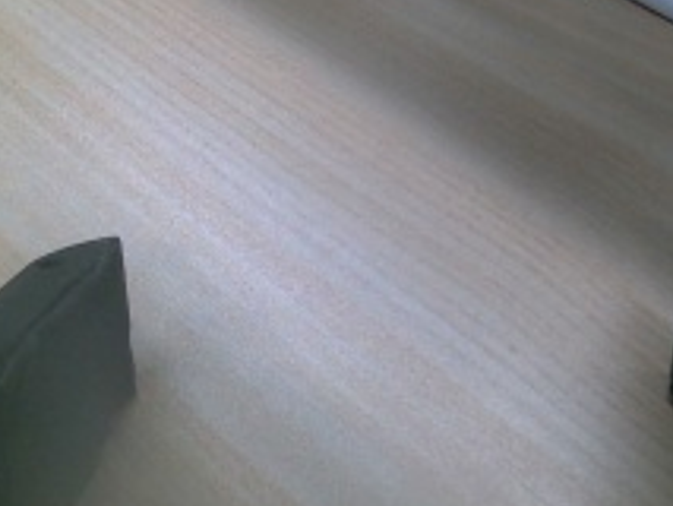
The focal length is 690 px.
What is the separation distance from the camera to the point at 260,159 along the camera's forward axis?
119 mm

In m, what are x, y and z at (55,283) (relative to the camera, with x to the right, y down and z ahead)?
(-0.032, 0.003, 0.077)

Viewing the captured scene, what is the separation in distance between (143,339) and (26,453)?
0.126 ft

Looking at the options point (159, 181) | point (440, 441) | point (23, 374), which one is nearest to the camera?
point (23, 374)

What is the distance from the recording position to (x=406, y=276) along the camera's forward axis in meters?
0.109

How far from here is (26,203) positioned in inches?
4.54

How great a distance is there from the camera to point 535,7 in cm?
13.6

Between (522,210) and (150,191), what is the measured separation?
0.063 m

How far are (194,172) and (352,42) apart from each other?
0.133 feet

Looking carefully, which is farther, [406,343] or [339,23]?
[339,23]

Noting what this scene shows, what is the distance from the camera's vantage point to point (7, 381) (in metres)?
0.062

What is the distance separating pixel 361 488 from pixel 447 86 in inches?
2.86

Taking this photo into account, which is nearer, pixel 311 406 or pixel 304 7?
pixel 311 406

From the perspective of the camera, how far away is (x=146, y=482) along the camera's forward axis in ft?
0.311

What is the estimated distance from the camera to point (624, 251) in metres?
0.110

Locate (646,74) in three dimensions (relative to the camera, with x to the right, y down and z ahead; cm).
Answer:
(5.8, -3.4, 12.8)

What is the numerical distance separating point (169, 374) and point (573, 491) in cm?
5.9

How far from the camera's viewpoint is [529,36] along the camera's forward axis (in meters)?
0.132

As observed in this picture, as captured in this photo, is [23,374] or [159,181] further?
[159,181]

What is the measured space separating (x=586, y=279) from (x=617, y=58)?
49 millimetres

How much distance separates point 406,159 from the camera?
0.390ft

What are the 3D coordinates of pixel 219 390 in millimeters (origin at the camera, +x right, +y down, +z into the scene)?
(-17, 20, 100)

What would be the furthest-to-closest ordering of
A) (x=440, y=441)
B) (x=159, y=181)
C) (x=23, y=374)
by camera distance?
(x=159, y=181)
(x=440, y=441)
(x=23, y=374)
